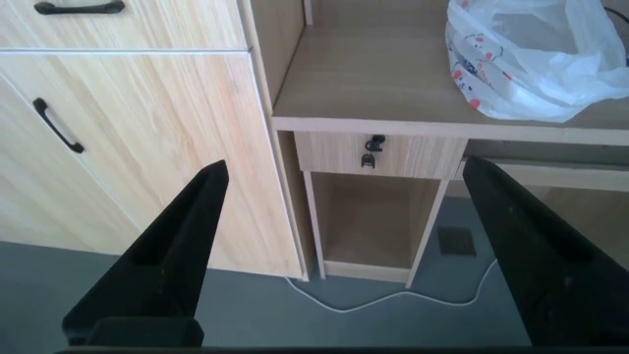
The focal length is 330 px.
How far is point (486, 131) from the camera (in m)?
0.491
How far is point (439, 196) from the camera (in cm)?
65.2
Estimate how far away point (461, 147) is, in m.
0.536
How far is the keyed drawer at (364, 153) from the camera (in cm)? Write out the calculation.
Actual span: about 27.9 cm
Edges: (298, 150), (460, 158)
Apparent span = sqrt((460 - 298)^2 + (158 - 150)^2) = 162 px
Distance = focal length * actual span / apparent span = 330 * 27.9 / 162 = 56.8 cm
